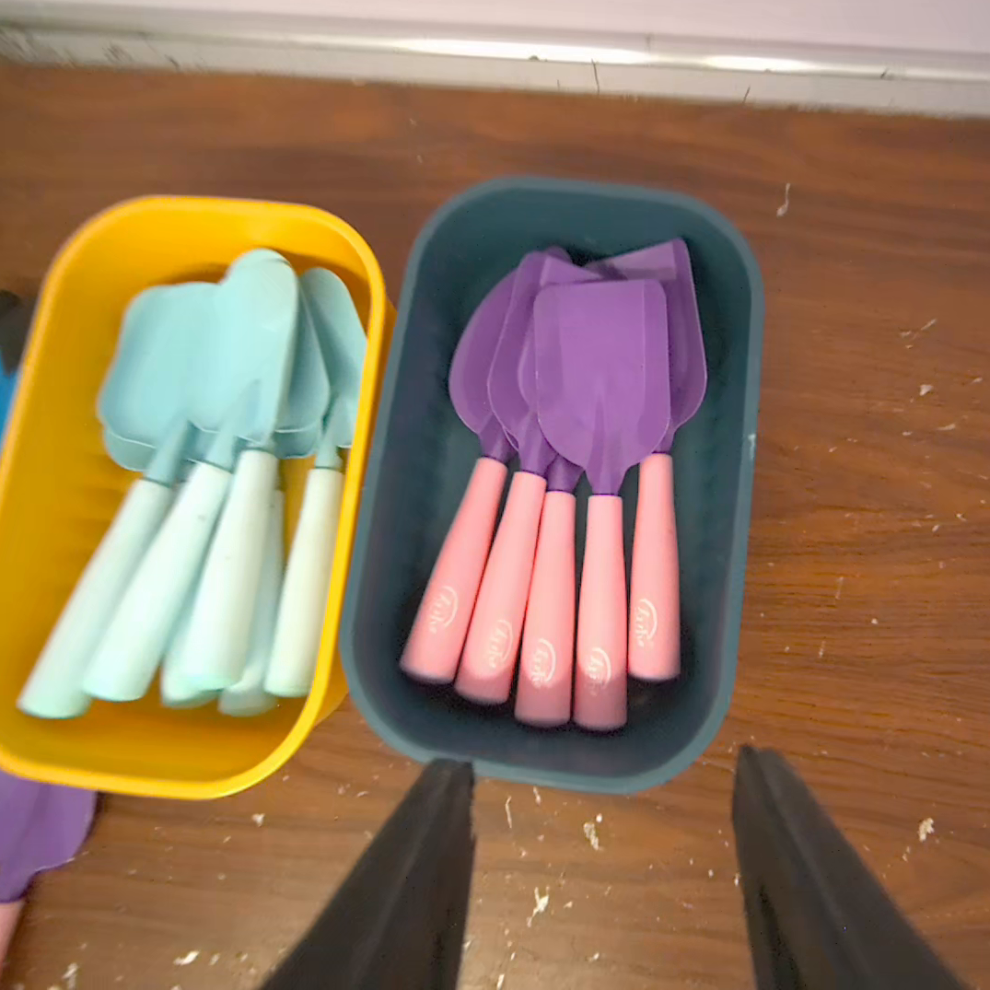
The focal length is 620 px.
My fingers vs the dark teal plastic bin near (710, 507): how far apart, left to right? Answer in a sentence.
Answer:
I'd say 2.4 in right.
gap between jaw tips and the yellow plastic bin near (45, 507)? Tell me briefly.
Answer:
Looks like 13.2 in.
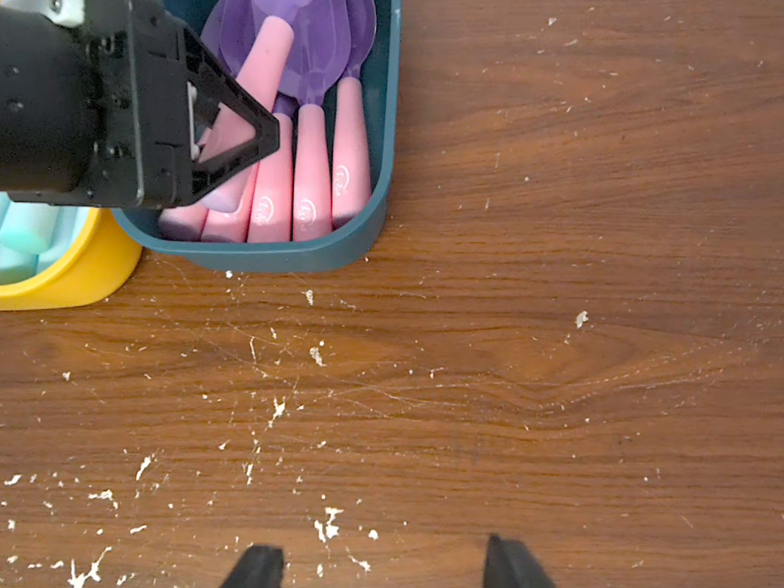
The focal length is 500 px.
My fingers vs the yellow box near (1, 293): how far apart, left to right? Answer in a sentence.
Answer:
I'd say 7.9 in left.
